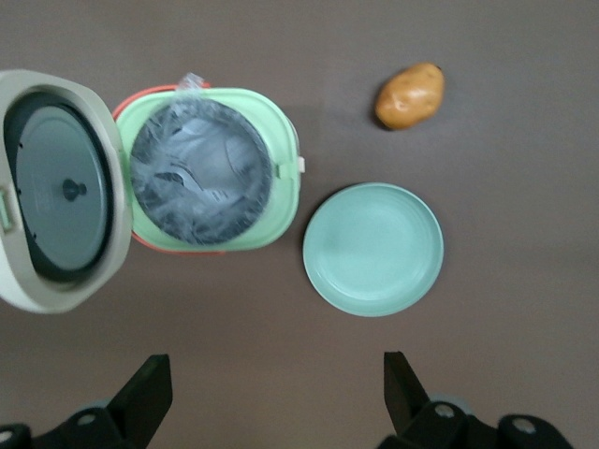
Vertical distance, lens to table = 51.9 cm
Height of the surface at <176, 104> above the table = 18.5 cm
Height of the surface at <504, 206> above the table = 0.0 cm
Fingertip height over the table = 38.0 cm
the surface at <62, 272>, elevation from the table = 26.3 cm
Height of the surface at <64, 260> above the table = 25.9 cm
